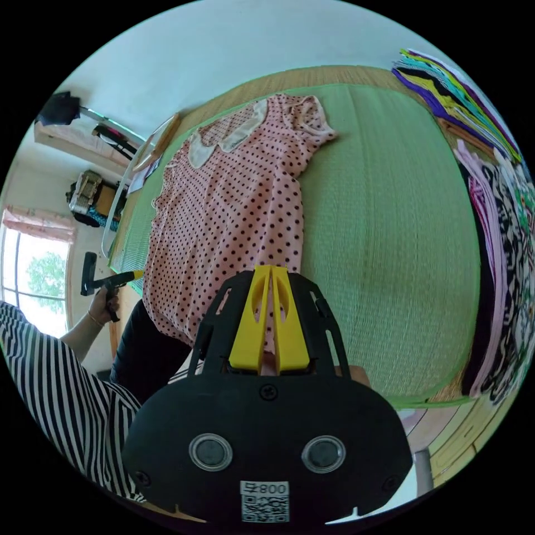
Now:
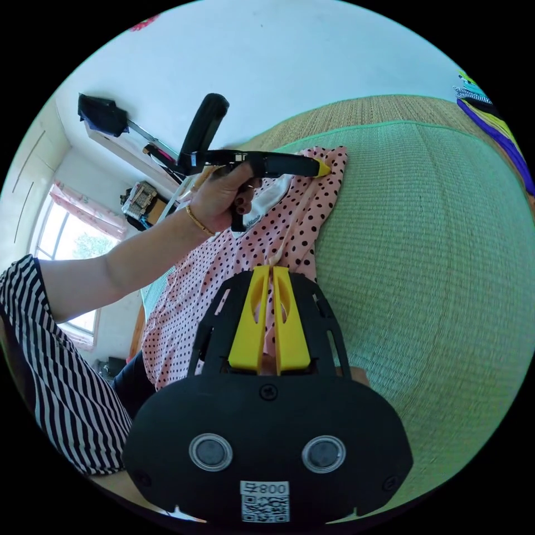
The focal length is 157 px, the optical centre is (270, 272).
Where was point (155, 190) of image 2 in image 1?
[100, 176]
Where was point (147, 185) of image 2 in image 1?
[92, 173]
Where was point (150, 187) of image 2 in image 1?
[94, 175]
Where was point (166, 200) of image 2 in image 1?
[113, 185]
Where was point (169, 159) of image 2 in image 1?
[118, 135]
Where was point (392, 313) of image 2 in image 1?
[353, 157]
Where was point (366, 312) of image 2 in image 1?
[339, 160]
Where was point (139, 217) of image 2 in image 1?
[87, 210]
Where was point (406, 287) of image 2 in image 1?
[356, 147]
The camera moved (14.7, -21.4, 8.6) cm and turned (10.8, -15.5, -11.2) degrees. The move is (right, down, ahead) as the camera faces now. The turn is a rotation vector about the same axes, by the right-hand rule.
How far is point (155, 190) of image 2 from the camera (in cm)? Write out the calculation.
Match in image 1: (100, 176)
Lens distortion: too large to triangulate
Depth by eye ≈ 252.6 cm
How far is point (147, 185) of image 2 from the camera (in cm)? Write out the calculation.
Match in image 1: (92, 173)
Lens distortion: too large to triangulate
Depth by eye ≈ 235.6 cm
